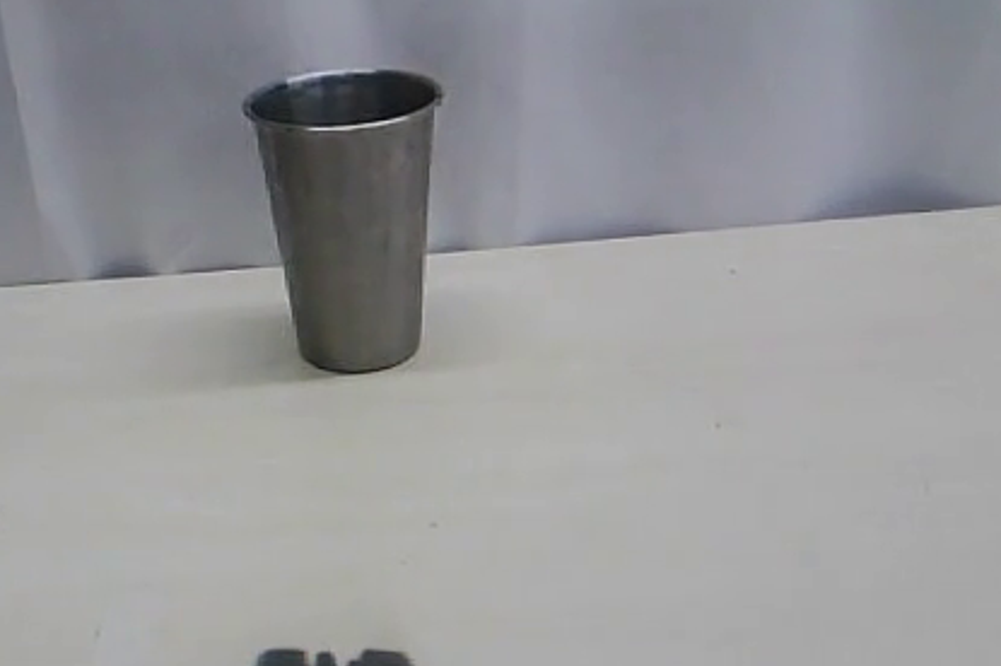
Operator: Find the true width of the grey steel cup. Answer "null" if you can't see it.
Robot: A gripper closing on the grey steel cup needs an opening of about 7.2 cm.
